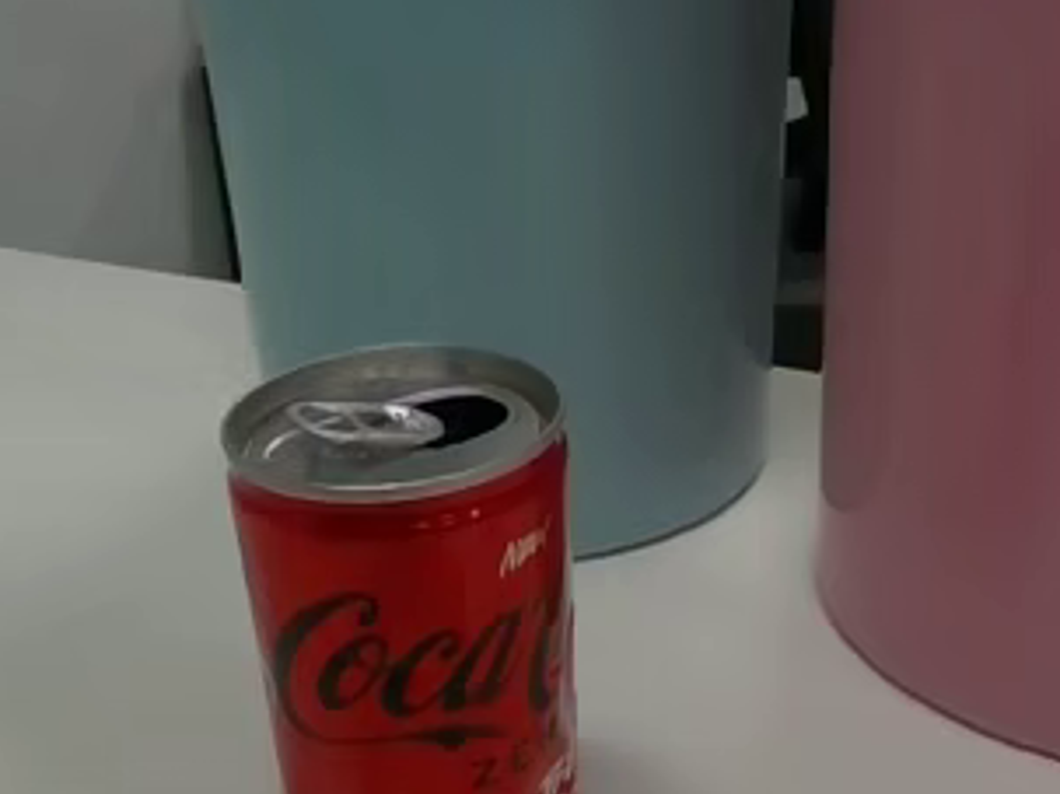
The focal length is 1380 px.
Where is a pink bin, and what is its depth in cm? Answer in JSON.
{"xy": [1037, 431], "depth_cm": 25.1}
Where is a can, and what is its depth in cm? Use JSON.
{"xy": [407, 557], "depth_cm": 19.2}
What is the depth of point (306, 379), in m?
0.227
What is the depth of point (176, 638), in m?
0.350
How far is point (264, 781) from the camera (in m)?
0.297
